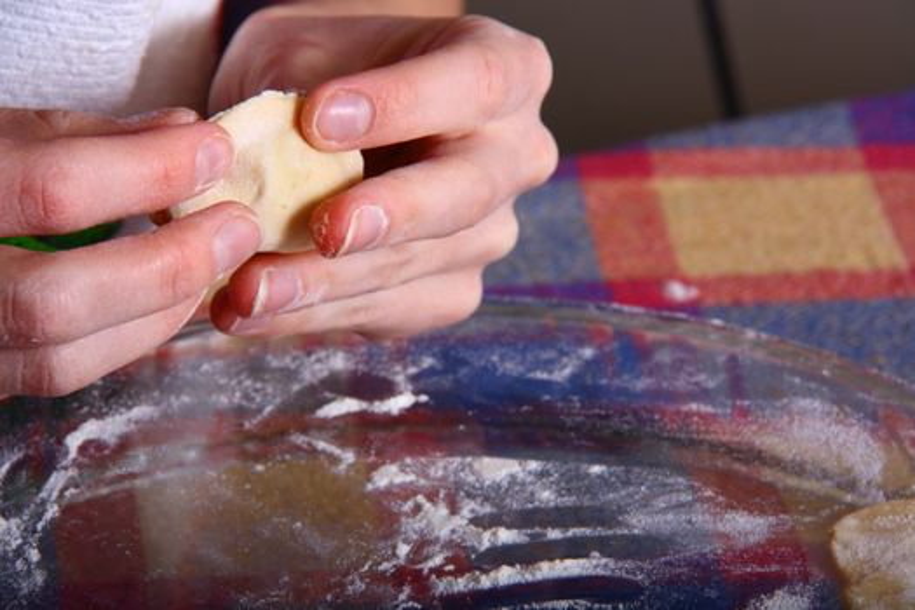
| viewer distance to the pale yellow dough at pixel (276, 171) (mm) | 528 |
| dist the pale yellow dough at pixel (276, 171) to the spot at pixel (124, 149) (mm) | 49 |
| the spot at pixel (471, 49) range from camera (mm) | 575 |
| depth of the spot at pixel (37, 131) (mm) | 506 |
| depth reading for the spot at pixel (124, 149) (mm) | 490 |
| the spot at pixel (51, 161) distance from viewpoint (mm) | 484 |
